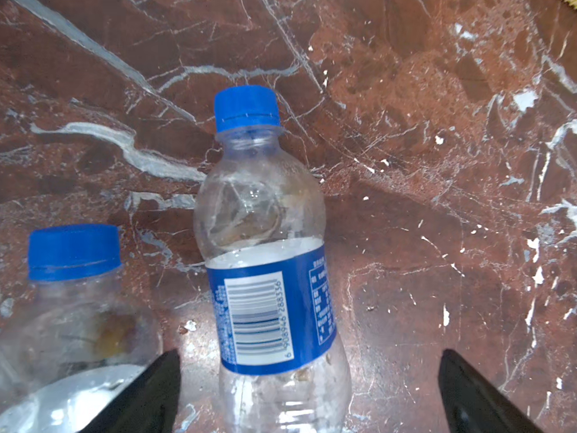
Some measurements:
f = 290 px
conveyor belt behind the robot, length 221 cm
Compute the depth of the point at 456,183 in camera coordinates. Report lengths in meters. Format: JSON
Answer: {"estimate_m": 0.192}
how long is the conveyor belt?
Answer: The conveyor belt is 221 cm long.
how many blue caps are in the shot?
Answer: two
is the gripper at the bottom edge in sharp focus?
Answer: No, the dark gripper tips at the bottom look blurry.
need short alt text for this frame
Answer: Plastic bottles on reddish-brown marble
